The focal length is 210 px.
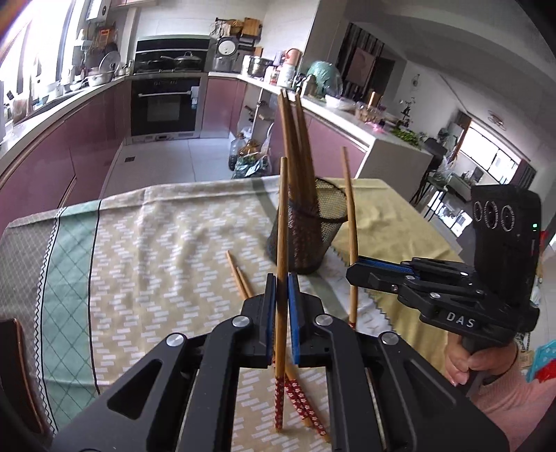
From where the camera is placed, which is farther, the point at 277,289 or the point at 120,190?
the point at 120,190

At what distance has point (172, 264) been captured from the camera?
23.2 cm

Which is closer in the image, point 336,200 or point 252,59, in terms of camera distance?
point 336,200

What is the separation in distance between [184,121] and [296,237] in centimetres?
237.0

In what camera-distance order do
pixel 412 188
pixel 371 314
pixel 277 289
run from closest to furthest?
pixel 277 289 → pixel 371 314 → pixel 412 188

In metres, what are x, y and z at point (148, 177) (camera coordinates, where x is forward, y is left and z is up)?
(1.501, 1.097, 0.391)

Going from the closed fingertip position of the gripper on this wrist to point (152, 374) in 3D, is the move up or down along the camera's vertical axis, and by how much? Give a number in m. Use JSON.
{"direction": "down", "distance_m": 0.017}

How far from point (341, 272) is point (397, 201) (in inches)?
13.69

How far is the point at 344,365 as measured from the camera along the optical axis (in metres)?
0.056

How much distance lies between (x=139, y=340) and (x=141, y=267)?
0.091m

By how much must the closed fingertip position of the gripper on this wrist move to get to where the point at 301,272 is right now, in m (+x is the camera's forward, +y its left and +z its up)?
(0.141, -0.027, -0.026)

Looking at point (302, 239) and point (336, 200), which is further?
point (336, 200)

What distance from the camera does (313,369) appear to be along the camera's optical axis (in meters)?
0.182

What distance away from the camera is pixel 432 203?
3000mm

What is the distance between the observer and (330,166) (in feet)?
3.140

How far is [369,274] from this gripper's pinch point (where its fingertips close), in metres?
0.070

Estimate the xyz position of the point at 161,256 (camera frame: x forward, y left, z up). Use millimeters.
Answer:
(236, 149, -40)

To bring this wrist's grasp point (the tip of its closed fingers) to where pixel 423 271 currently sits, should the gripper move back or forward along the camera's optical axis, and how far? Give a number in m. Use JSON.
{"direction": "forward", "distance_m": 0.027}

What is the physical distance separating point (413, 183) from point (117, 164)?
2.371 meters

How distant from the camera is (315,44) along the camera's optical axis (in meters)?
1.348

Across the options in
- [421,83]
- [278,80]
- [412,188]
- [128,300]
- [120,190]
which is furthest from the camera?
[421,83]

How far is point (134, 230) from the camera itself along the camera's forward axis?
24.8 centimetres

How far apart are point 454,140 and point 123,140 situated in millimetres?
7661

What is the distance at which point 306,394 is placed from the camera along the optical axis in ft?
0.524

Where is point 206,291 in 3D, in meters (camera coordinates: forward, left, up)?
(0.222, 0.083, -0.075)

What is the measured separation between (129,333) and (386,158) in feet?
3.161

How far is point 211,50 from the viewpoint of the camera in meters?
1.817
